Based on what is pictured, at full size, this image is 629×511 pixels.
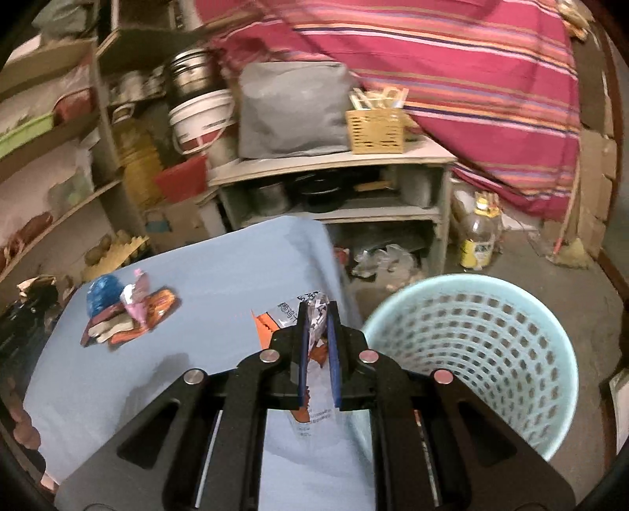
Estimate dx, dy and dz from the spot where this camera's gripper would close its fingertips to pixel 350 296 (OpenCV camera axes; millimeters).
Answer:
(63, 45, 286)

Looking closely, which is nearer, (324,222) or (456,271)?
(324,222)

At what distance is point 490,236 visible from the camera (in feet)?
2.68

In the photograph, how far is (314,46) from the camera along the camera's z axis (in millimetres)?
747

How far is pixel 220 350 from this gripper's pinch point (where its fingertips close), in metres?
0.19

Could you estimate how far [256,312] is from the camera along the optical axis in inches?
12.01

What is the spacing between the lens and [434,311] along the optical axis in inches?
11.02

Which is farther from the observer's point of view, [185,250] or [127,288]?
[185,250]

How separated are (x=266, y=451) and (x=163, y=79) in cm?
122.7

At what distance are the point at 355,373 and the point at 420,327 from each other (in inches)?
10.21

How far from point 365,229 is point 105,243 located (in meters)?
1.16

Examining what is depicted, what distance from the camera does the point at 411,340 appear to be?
29.6cm

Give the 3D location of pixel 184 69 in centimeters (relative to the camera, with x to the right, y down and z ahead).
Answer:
(-51.7, -72.6, 66.3)

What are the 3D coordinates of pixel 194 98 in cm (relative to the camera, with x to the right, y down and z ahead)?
(-48.2, -61.3, 74.8)

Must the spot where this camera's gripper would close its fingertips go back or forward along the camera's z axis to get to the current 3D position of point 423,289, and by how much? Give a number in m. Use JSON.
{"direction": "forward", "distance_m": 0.131}

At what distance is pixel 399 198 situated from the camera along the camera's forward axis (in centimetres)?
80.0

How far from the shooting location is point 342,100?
0.63m

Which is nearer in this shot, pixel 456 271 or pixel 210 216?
pixel 210 216

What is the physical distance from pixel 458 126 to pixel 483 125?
0.414 feet

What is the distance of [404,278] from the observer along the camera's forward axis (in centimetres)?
90.6

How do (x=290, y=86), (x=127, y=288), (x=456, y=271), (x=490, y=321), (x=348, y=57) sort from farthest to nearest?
(x=456, y=271) > (x=348, y=57) > (x=290, y=86) > (x=127, y=288) > (x=490, y=321)

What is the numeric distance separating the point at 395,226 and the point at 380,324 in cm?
84.1

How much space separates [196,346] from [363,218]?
2.100 ft

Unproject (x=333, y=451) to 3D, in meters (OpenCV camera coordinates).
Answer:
(0.016, 0.165, 0.148)

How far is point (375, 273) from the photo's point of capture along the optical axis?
0.93 m

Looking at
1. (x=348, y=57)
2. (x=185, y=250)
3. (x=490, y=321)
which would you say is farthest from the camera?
(x=348, y=57)

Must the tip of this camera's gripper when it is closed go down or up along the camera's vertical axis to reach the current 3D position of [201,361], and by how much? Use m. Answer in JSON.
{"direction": "down", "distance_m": 0.098}
